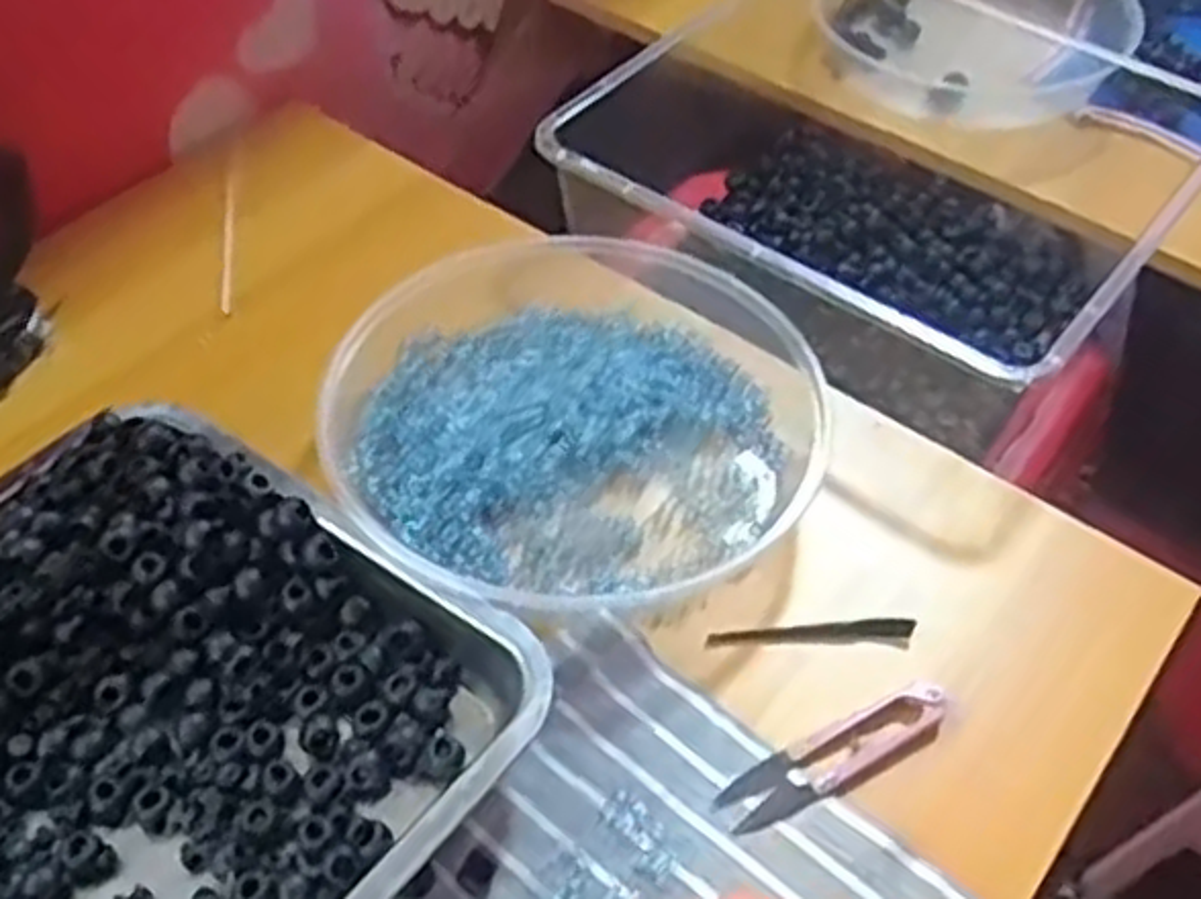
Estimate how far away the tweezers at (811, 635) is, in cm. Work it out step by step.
Edges: (709, 634), (913, 632)
True span across the line of sight ~ 8.7 cm
Span in the image = sqrt((913 - 709)**2 + (634 - 632)**2) = 204 px
Focal length ~ 1230 px
Depth = focal length * true span / span in the image = 1230 * 8.7 / 204 = 52.5 cm
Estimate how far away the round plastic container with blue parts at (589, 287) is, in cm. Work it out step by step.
Edges: (317, 422), (831, 422)
True span across the line of sight ~ 24.3 cm
Span in the image = 831 - 317 = 514 px
Depth = focal length * true span / span in the image = 1230 * 24.3 / 514 = 58.1 cm
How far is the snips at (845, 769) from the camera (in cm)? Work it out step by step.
Edges: (714, 808), (944, 692)
True span across the line of sight ~ 10.2 cm
Span in the image = sqrt((944 - 714)**2 + (808 - 692)**2) = 258 px
Depth = focal length * true span / span in the image = 1230 * 10.2 / 258 = 48.6 cm
